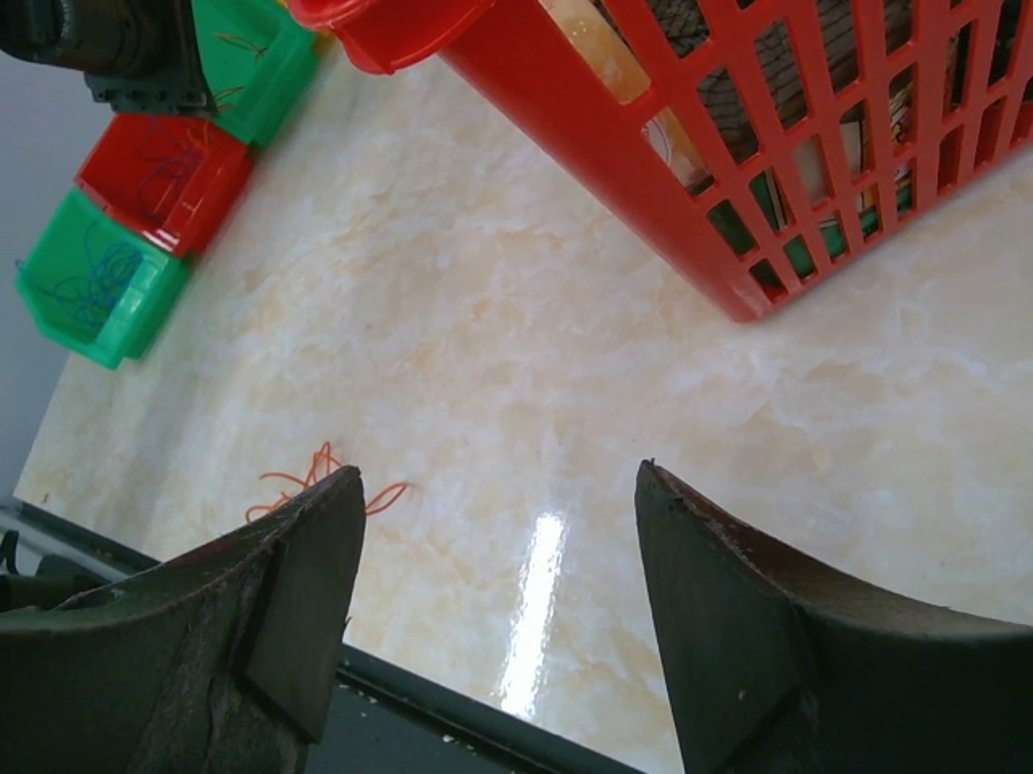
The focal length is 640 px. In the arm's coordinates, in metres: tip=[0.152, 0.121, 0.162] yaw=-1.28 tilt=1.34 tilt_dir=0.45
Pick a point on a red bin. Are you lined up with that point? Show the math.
Red bin: pixel (869, 105)
Going straight down, the gripper lands at: (703, 565)
Error right in the picture ≈ 0.096 m
Error up in the picture ≈ 0.108 m
Picture right, in the arm's axes = (cos(yaw), sin(yaw)) = (cos(-1.28), sin(-1.28)) = (0.287, -0.958)
Picture up, in the arm's axes = (-sin(yaw), cos(yaw)) = (0.958, 0.287)
Move = error right × picture right + error up × picture up = 0.096 × (0.287, -0.958) + 0.108 × (0.958, 0.287) = (0.131, -0.061) m
Target = tip + move = (0.152, 0.121) + (0.131, -0.061) = (0.283, 0.060) m
Distance to move = √(0.131² + (-0.061)²) = 0.145 m
Lined up (within 0.02 m)? 0.145 ≥ 0.02, so no
